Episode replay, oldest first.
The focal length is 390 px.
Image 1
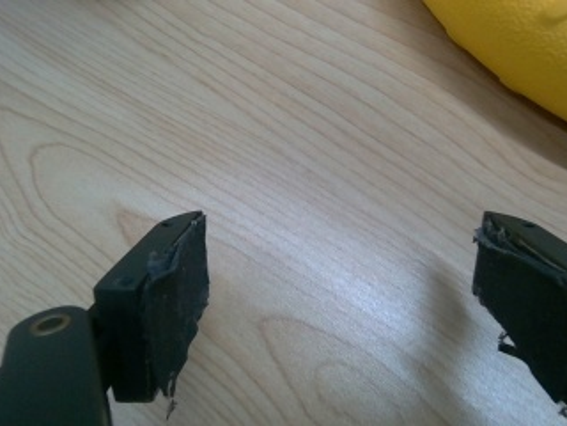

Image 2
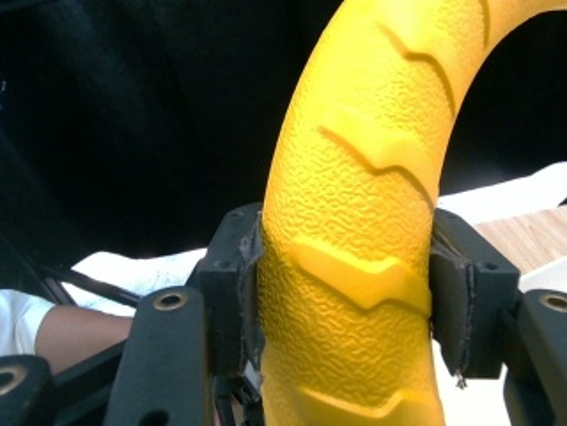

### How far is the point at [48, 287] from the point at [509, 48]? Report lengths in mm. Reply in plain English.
Approximately 1721 mm.

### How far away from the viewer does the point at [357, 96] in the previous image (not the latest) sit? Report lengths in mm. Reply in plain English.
About 143 mm.

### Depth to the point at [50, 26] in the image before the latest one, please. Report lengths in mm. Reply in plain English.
Somewhere near 166 mm.

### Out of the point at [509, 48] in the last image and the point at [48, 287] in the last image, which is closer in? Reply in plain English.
The point at [509, 48] in the last image, I think.

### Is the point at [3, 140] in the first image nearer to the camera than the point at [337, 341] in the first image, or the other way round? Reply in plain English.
It's the point at [337, 341] in the first image.

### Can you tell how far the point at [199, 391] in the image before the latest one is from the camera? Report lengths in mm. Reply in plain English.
About 103 mm from the camera.

